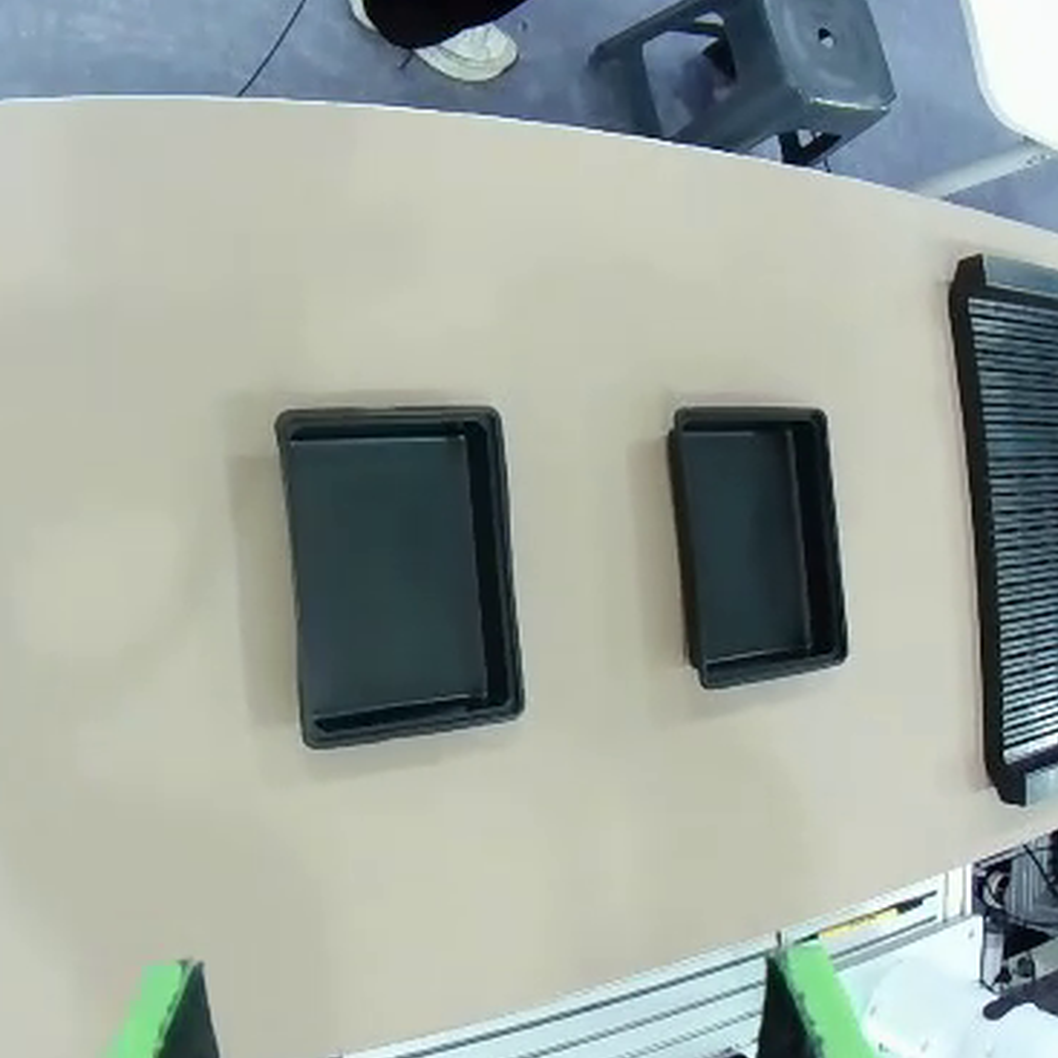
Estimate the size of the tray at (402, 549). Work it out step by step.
Actual span ≈ 18.8 cm
Opposite edges: (388, 412), (414, 733)
Span in the image = √((414 - 388)² + (733 - 412)²) = 322 px
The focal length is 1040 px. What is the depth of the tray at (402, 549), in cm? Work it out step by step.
Distance from the camera = focal length · actual span / span in the image = 1040 · 18.8 / 322 = 60.7 cm
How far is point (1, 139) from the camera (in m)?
0.503
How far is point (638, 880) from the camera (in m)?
0.709
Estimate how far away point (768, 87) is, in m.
1.361
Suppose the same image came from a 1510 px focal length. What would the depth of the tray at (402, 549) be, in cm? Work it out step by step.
Distance from the camera = focal length · actual span / span in the image = 1510 · 18.8 / 322 = 88.2 cm
